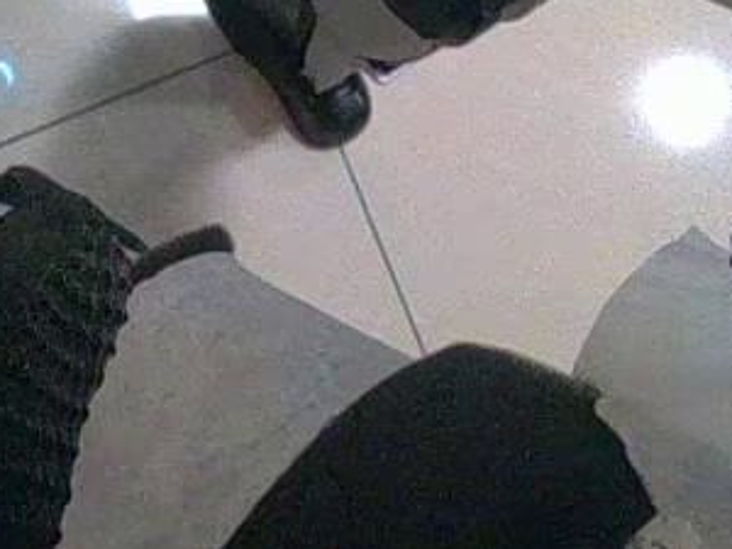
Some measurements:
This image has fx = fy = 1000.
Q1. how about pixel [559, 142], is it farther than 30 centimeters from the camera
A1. Yes.

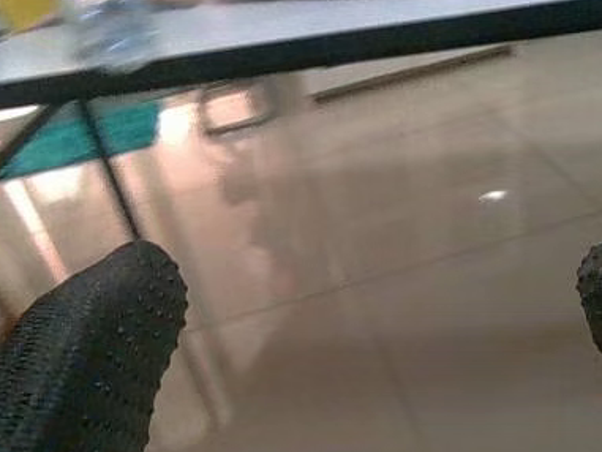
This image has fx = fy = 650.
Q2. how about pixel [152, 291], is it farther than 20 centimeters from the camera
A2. No.

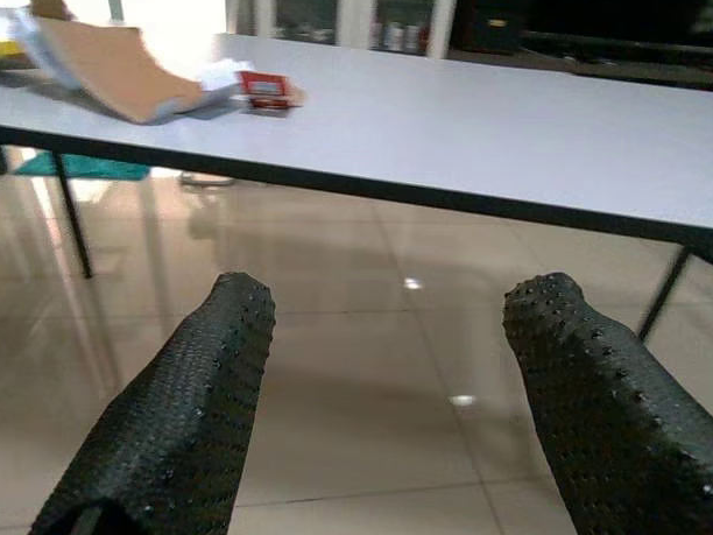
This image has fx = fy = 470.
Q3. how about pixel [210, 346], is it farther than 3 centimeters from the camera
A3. Yes.

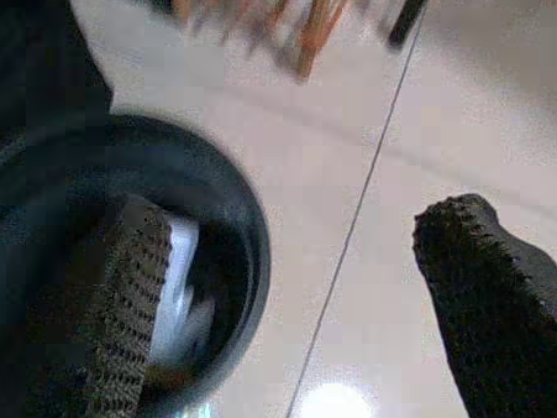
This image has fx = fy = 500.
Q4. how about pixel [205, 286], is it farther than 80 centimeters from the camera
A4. No.

